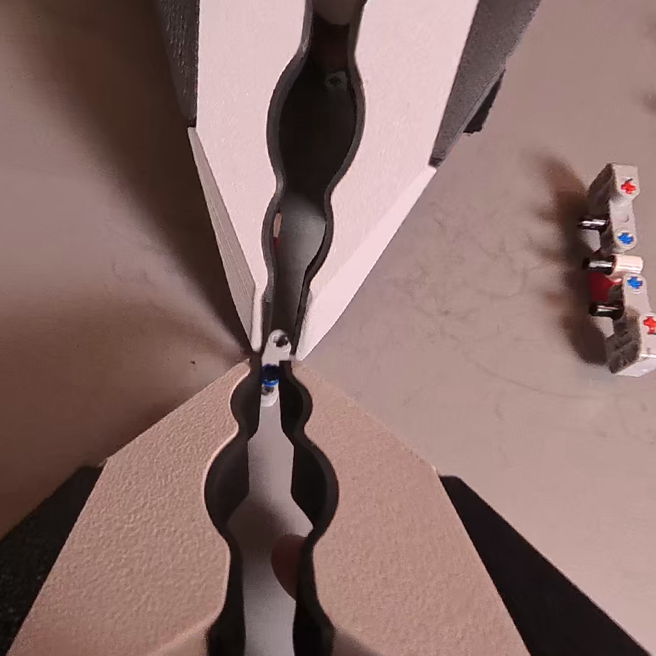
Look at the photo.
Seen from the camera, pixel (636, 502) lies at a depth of 17.3 cm.
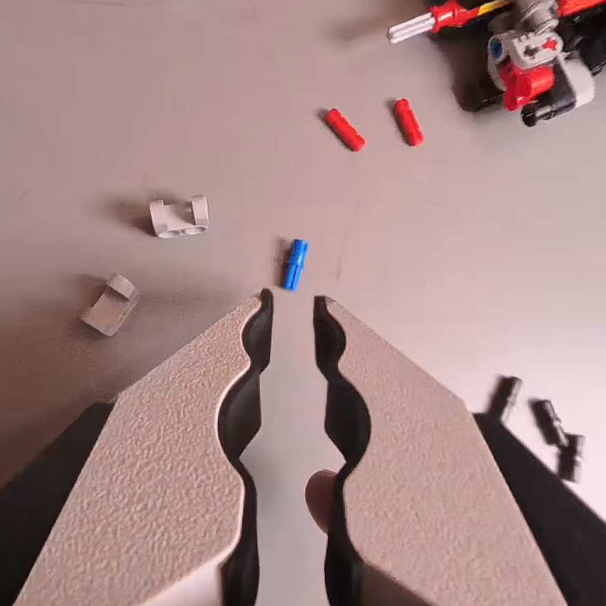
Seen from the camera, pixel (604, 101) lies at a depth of 21.2 cm.
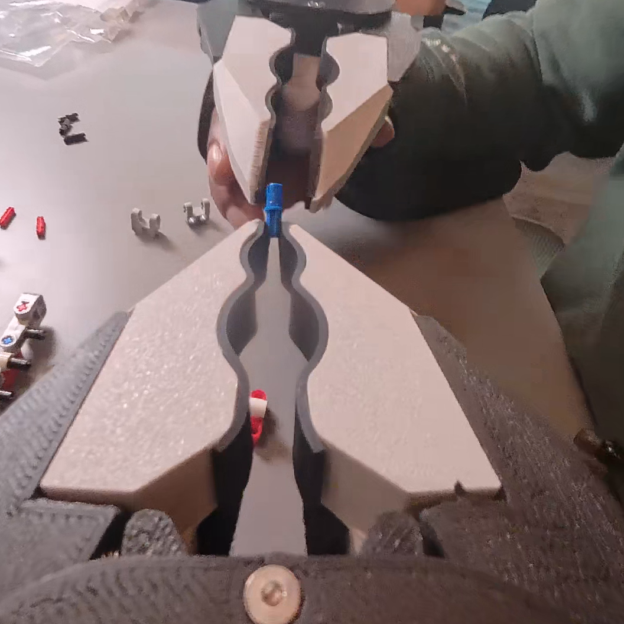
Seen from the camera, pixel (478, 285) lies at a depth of 31.9 cm.
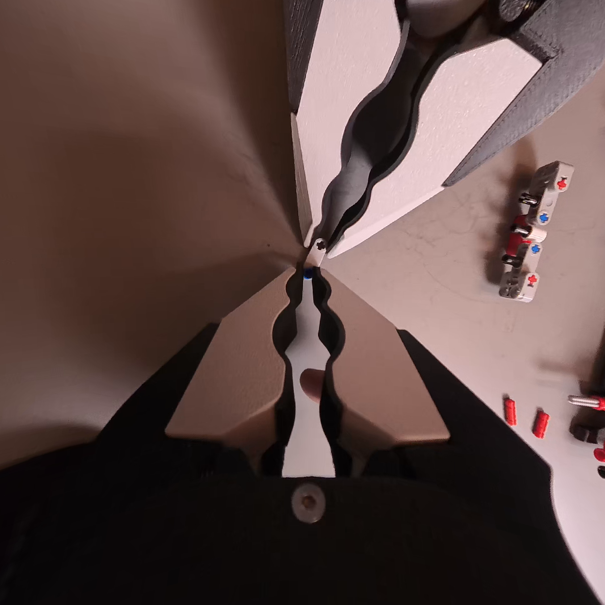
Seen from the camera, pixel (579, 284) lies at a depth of 16.7 cm.
